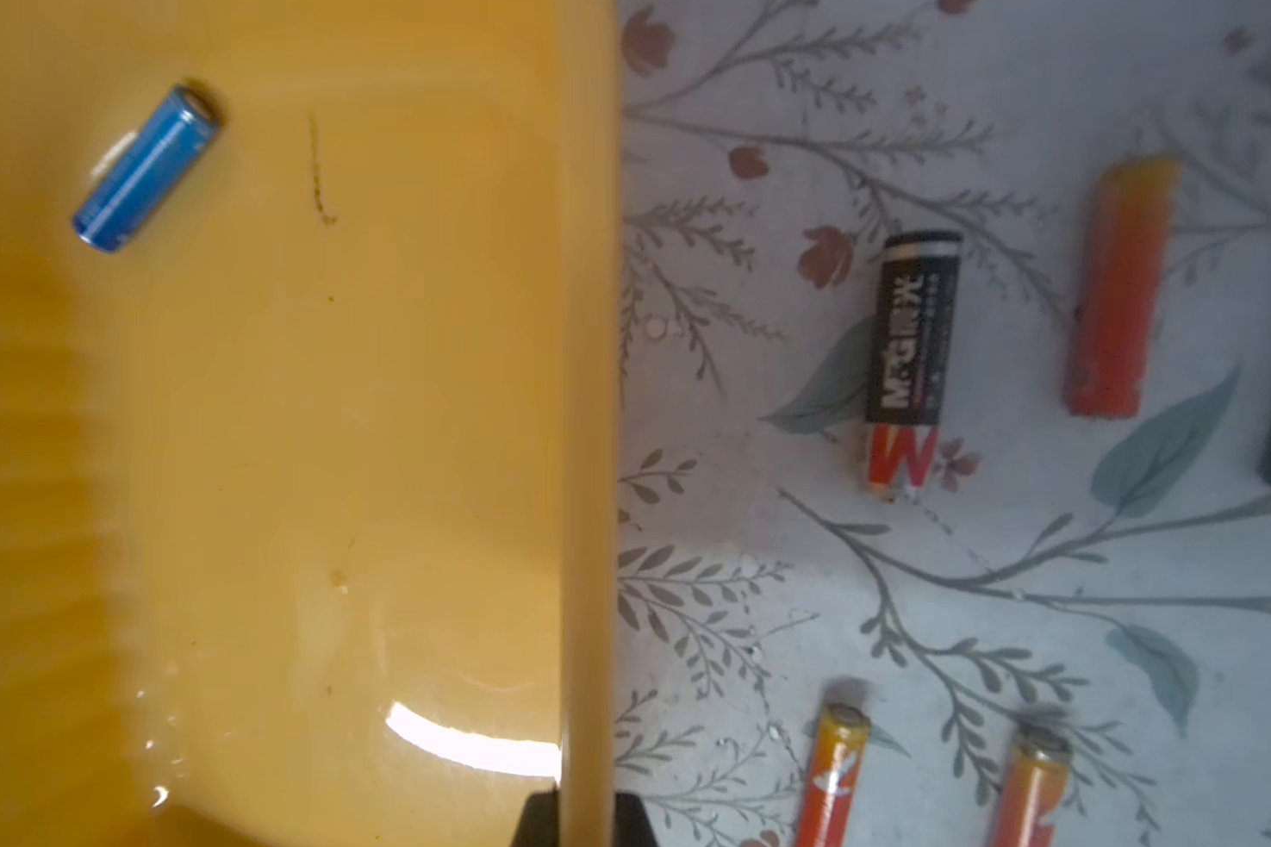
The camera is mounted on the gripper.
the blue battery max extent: 4.5 centimeters
